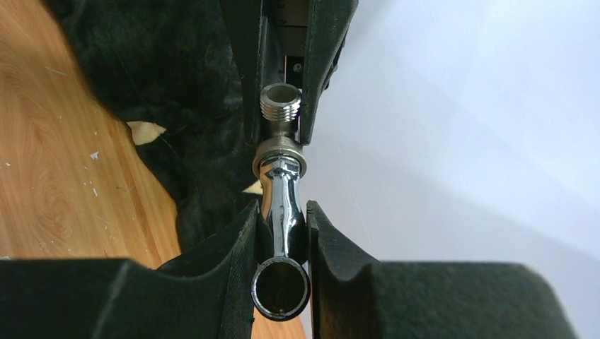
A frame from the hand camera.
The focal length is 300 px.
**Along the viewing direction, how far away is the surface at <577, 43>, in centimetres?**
64.9 cm, roughly.

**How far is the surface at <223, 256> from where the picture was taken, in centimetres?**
Around 7.9 cm.

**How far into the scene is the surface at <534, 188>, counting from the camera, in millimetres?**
676 mm or so.

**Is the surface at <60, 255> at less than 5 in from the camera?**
Nope

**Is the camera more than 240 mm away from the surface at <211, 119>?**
Yep

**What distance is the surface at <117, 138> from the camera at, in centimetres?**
I'd say 36.4 cm.

